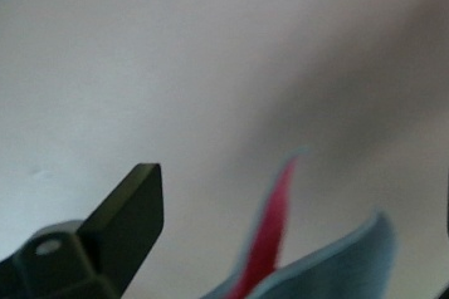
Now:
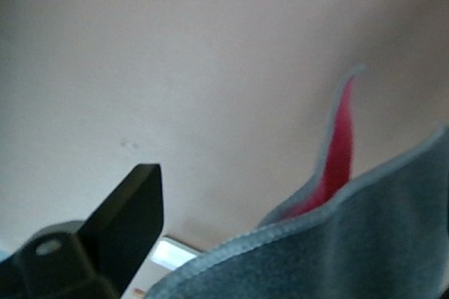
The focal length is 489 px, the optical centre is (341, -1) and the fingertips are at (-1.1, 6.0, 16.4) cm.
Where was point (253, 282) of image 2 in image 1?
out of view
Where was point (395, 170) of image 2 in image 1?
[320, 262]
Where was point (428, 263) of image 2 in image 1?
out of view
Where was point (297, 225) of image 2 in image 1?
out of view
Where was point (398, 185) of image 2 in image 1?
[319, 277]
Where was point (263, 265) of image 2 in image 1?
out of view
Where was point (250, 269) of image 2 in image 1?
out of view
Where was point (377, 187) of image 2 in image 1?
[298, 280]
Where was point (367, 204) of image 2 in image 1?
[288, 296]
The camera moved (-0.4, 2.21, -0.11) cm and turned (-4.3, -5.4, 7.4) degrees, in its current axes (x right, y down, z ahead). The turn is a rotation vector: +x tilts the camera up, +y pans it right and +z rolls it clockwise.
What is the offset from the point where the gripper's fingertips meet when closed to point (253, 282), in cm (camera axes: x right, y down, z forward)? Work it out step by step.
Match in image 1: out of view, so can't triangulate
Depth by eye ≈ 15.4 cm
Right of the camera = (x − centre x) × depth ÷ focal length = (253 − 341) × 15.4 ÷ 489 = -2.8 cm
Down from the camera = (y − centre y) × depth ÷ focal length = (282 − (-1)) × 15.4 ÷ 489 = 8.9 cm
From the fingertips = (right, down, depth) − fingertips = (-2.8, 8.9, 15.4) − (-1.1, 6.0, 16.4) = (-1.7, 2.9, -1.0) cm
Would the fingertips close on that exact spot? no
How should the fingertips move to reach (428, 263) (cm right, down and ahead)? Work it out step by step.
Match in image 1: out of view, so can't triangulate
Depth by eye ≈ 20.0 cm
Right of the camera = (x − centre x) × depth ÷ focal length = (428 − 341) × 20.0 ÷ 489 = 3.6 cm
Down from the camera = (y − centre y) × depth ÷ focal length = (263 − (-1)) × 20.0 ÷ 489 = 10.8 cm
From the fingertips = (right, down, depth) − fingertips = (3.6, 10.8, 20.0) − (-1.1, 6.0, 16.4) = (4.7, 4.8, 3.6) cm
Would the fingertips close on that exact spot? no
